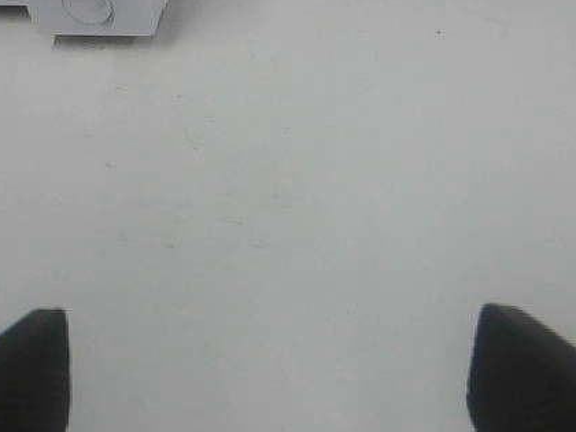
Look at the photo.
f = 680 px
the depth at the point at (x=428, y=200) (cm)? Leave out the unit. Answer: 43.9
Give me the direct distance from the point at (x=233, y=362) to the point at (x=428, y=200). Give it in cm. Leave out the unit. Answer: 16.2
Out of the point at (x=233, y=362) and the point at (x=288, y=188), which one is the farther away? Answer: point at (x=288, y=188)
Does the point at (x=169, y=386) fall at a range of less than 60 cm from the camera? Answer: Yes
